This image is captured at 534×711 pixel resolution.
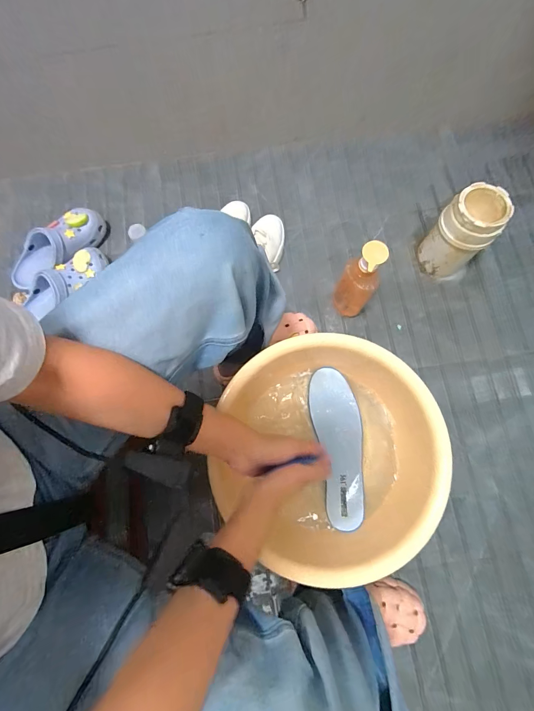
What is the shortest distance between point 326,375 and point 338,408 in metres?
0.06

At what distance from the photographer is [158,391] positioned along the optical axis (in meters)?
0.33

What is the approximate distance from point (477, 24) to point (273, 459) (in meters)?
1.00

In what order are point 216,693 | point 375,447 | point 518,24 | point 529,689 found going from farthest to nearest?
point 518,24 → point 529,689 → point 375,447 → point 216,693

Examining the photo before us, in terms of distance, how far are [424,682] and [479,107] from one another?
123.6cm

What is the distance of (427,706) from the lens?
573mm

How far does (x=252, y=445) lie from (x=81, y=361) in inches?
7.95

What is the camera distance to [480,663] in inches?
23.38

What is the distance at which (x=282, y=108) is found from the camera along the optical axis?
2.568 ft

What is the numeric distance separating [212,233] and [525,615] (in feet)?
2.83

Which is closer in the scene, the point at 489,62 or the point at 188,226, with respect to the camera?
the point at 188,226

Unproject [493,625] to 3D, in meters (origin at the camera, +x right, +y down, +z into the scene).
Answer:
(0.423, 0.503, 0.611)

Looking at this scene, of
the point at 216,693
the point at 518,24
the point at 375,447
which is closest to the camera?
the point at 216,693

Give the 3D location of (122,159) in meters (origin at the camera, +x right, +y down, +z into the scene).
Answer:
(-0.368, -0.501, 0.822)

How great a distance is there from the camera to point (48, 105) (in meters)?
0.68

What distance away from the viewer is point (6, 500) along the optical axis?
0.29 meters

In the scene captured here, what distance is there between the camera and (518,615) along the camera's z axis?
2.019ft

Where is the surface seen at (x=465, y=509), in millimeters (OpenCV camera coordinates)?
(404, 311, 662)

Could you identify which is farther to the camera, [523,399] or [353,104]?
[353,104]

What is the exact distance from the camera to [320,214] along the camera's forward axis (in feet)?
2.66

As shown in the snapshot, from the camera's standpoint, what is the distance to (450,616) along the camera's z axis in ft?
2.03

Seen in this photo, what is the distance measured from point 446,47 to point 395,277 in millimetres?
525

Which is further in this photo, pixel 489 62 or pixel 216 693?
pixel 489 62
